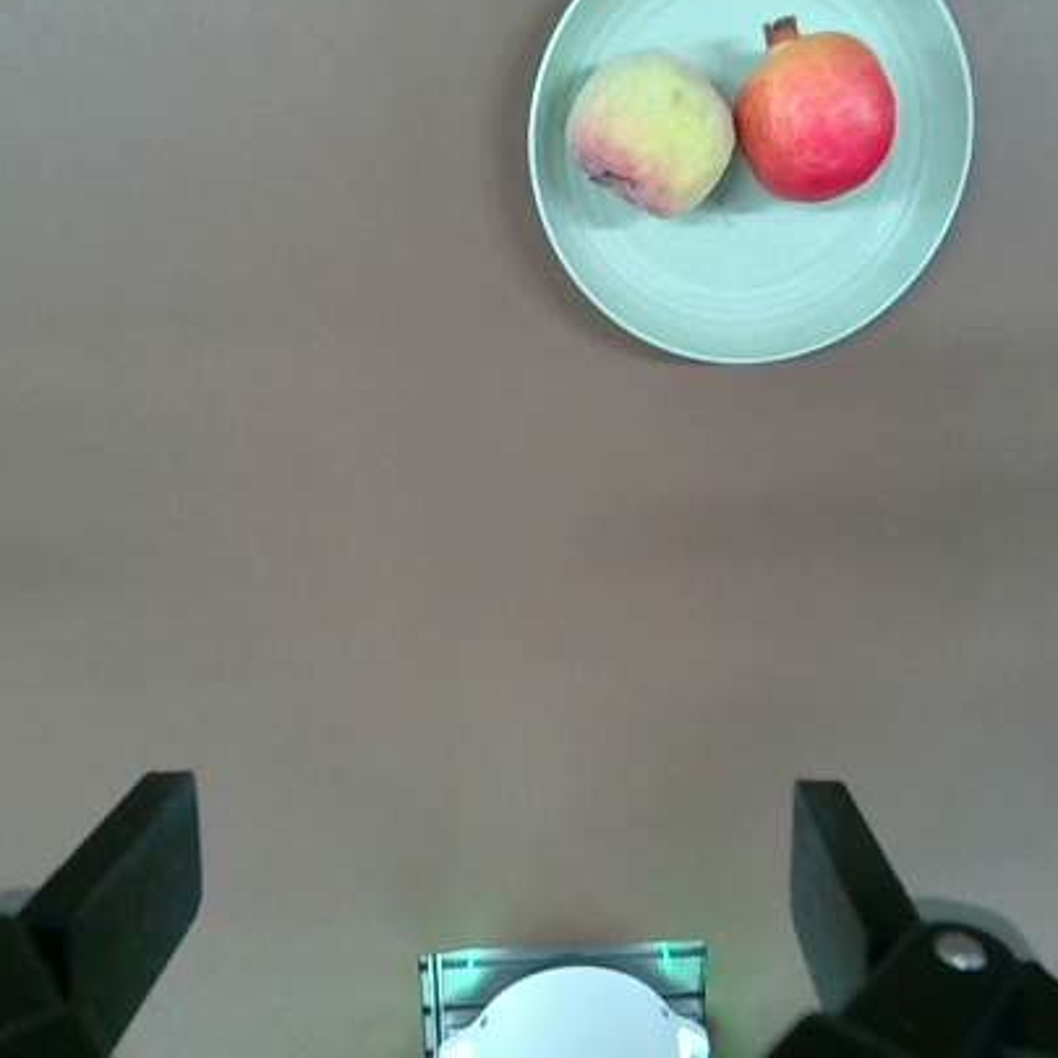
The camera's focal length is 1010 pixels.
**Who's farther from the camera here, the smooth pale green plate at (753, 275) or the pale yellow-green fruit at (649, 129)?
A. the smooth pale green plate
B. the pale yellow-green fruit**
A

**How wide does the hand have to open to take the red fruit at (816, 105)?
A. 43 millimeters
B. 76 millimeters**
B

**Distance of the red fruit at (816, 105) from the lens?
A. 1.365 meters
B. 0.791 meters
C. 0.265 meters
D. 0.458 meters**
D

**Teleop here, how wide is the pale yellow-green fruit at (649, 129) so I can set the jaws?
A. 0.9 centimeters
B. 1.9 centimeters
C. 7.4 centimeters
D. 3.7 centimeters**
C

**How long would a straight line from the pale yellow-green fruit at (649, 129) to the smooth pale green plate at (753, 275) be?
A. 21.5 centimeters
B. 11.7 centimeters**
B

